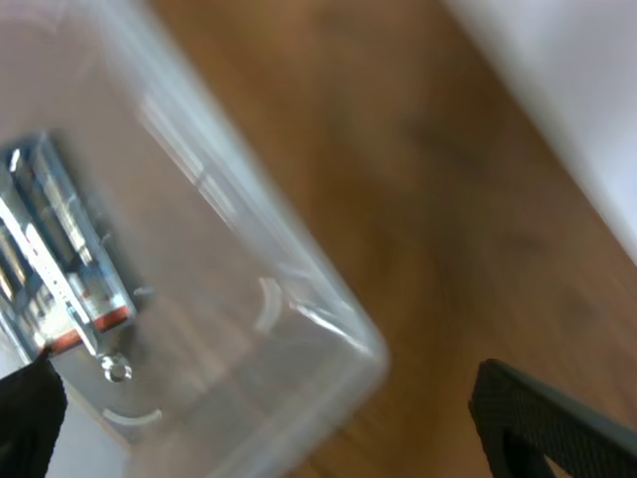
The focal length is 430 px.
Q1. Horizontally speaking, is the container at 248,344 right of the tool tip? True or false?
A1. false

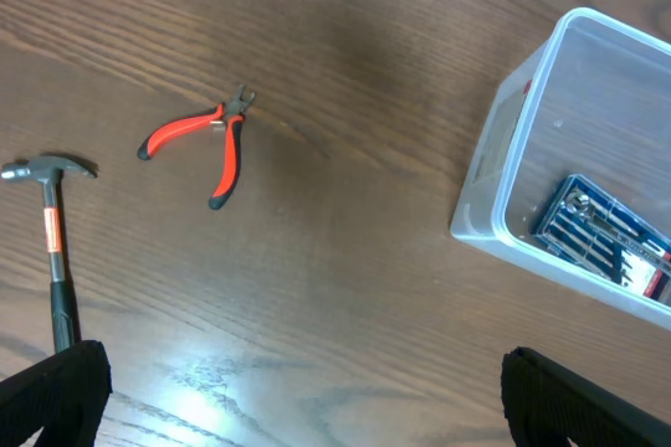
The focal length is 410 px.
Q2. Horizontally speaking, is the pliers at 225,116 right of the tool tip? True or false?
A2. false

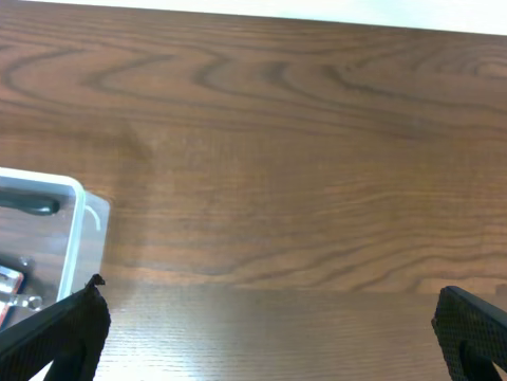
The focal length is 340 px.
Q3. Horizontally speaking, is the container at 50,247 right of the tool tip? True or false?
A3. false

